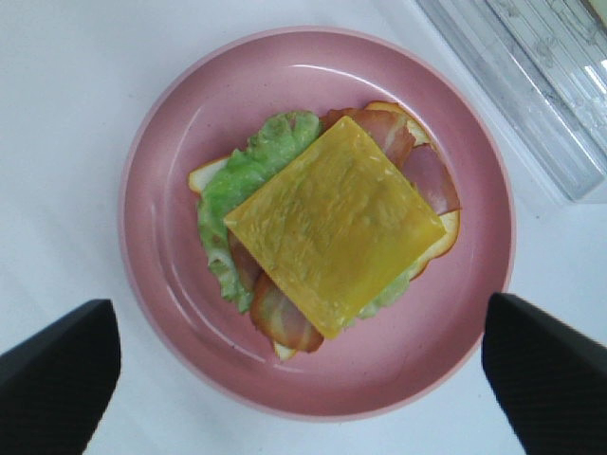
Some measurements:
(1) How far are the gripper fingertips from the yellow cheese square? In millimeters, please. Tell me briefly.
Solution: 112 mm in a straight line.
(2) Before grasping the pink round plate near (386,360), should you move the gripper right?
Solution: Yes.
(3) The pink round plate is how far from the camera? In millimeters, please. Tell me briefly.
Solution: Roughly 261 mm.
